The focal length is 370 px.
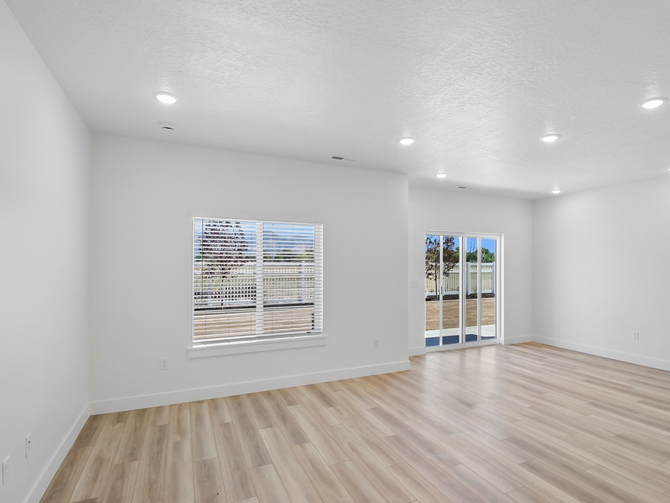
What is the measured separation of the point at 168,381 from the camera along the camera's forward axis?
154 inches

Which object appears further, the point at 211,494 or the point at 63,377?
the point at 63,377

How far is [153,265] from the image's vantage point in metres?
3.90

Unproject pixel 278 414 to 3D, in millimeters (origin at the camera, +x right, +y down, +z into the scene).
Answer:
(-533, 1568, 3572)

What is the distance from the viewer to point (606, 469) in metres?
2.53

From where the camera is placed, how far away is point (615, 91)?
2597 mm

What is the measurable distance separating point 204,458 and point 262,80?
2.78 meters

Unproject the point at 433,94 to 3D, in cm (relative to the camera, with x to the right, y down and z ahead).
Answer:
(73, -117, 272)

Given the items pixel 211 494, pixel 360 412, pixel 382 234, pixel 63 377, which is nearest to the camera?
pixel 211 494

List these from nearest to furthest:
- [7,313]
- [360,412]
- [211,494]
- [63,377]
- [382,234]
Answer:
[7,313] → [211,494] → [63,377] → [360,412] → [382,234]

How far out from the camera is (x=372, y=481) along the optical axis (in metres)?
2.45

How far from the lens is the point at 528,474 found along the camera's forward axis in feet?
8.14

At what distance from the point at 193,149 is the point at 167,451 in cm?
292

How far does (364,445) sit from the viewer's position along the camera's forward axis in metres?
2.93

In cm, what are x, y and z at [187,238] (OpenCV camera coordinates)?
(-157, -14, 402)

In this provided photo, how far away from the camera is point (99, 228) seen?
3.72 metres

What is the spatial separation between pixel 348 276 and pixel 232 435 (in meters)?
2.28

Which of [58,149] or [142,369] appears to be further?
[142,369]

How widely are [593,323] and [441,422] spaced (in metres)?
4.24

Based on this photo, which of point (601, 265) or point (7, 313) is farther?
point (601, 265)

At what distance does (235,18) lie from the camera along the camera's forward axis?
1.93 m

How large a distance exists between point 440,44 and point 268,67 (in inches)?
42.5

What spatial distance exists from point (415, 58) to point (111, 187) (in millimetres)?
3155
